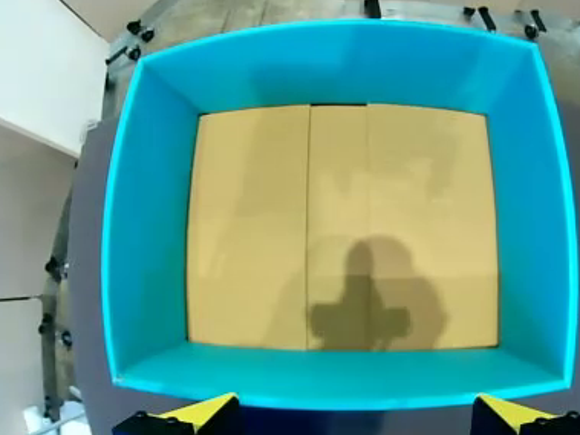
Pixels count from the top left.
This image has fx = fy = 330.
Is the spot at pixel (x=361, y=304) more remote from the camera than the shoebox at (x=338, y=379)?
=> yes
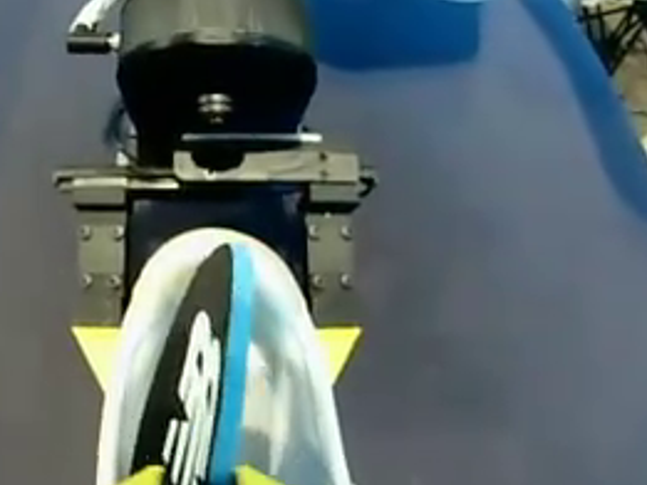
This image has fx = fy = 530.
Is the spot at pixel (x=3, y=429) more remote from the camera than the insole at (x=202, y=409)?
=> yes
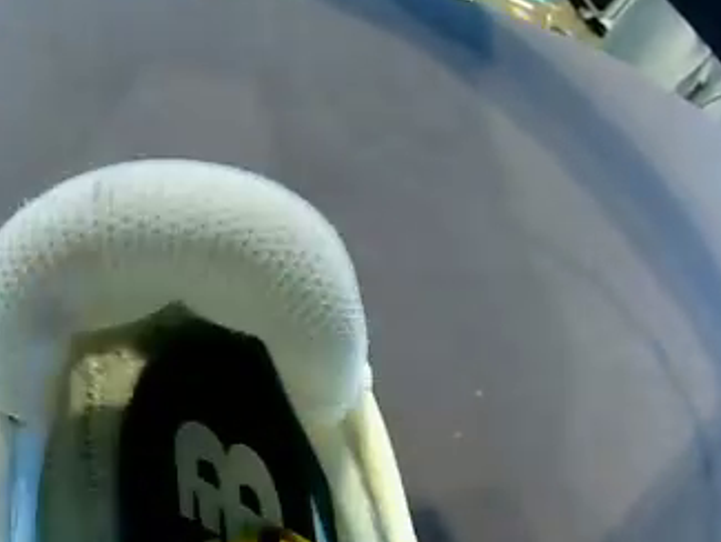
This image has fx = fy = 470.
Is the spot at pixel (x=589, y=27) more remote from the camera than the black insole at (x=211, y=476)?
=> yes
